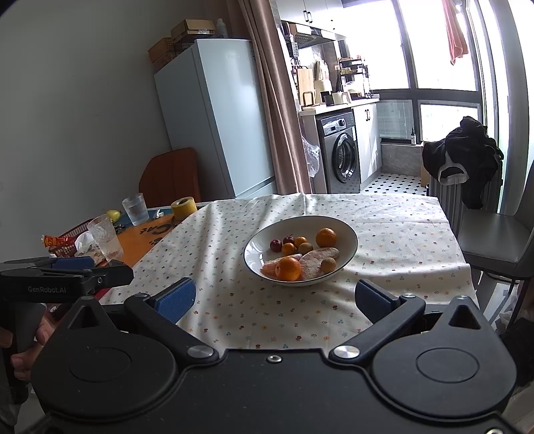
The vertical direction in the picture that takes the washing machine near (336, 131) to the white bowl near (256, 253) is down.
Carrying the washing machine near (336, 131) to the yellow tape roll means a horizontal move to the left in the frame.
toward the smaller orange near (325, 238), the camera-relative depth direction for the yellow tape roll: closer
In this picture, the yellow tape roll is positioned, with respect to the smaller orange near (325, 238), to the left.
Since the yellow tape roll won't move, the large orange near (288, 267) must go to the left in the image to meet it.
